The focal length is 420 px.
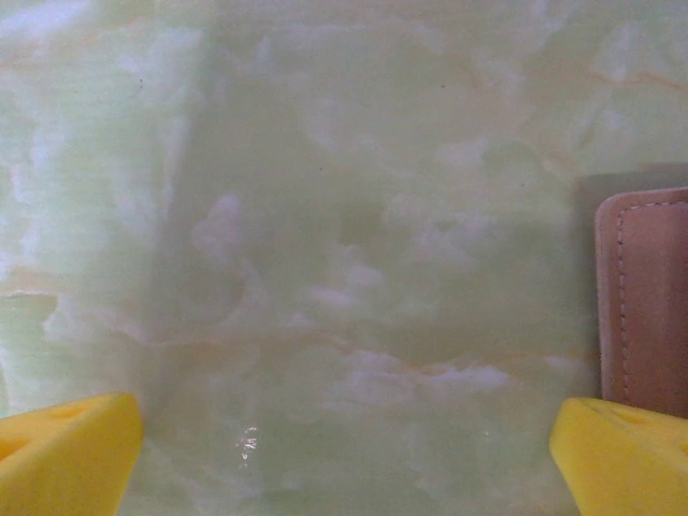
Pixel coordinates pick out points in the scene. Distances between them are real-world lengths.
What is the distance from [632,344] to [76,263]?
12.2 centimetres

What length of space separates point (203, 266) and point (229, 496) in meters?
0.05

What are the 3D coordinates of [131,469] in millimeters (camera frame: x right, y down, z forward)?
(-47, 46, 92)

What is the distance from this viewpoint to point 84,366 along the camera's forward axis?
97mm

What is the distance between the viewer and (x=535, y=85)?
0.09 m

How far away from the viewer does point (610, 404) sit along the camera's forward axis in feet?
0.27

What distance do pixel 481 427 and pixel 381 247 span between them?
1.79 inches

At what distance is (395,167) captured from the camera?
91 millimetres

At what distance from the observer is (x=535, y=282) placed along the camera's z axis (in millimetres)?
91

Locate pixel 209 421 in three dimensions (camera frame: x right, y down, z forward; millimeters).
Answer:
(-31, 37, 96)

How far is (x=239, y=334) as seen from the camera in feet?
0.31

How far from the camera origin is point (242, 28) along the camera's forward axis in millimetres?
91

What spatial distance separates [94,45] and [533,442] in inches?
5.17

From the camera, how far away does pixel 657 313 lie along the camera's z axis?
8.5 centimetres

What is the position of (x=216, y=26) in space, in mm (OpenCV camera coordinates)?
(-28, -51, 92)

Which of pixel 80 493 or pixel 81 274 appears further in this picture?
pixel 81 274

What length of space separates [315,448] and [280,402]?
0.01 m

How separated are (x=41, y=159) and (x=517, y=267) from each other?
109 millimetres

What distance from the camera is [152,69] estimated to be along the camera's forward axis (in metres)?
0.09
